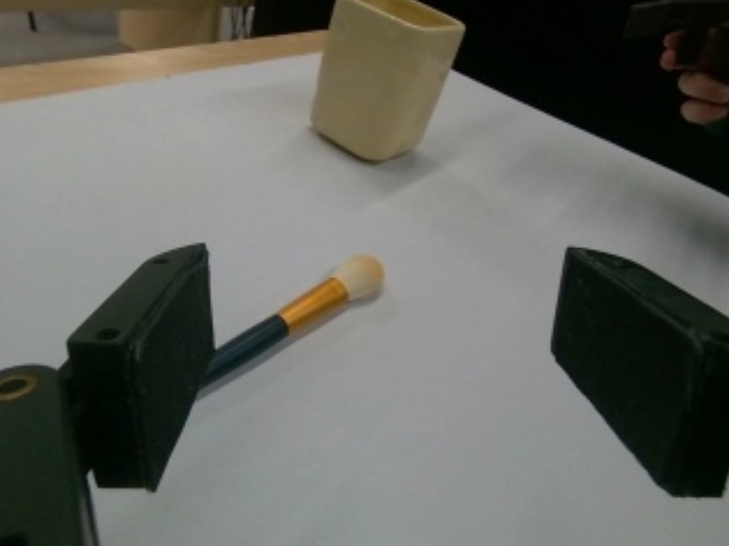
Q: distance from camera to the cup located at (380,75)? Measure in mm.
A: It's about 371 millimetres away.
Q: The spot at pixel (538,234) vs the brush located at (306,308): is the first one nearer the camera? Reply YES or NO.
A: NO
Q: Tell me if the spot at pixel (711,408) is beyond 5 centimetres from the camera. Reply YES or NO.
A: YES
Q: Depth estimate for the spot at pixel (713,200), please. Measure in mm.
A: Around 567 millimetres.
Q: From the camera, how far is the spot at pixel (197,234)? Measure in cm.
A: About 29.2 centimetres.
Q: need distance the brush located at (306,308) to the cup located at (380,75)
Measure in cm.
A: That's roughly 20.6 centimetres.
